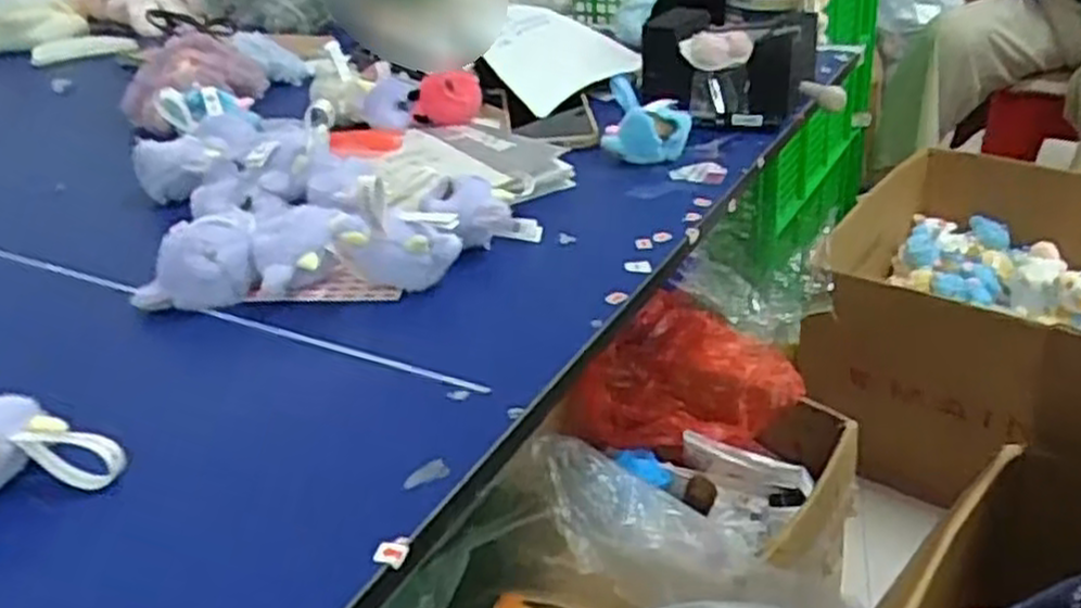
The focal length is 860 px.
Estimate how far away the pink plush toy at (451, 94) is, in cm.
79.3
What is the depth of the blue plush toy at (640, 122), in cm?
72.8
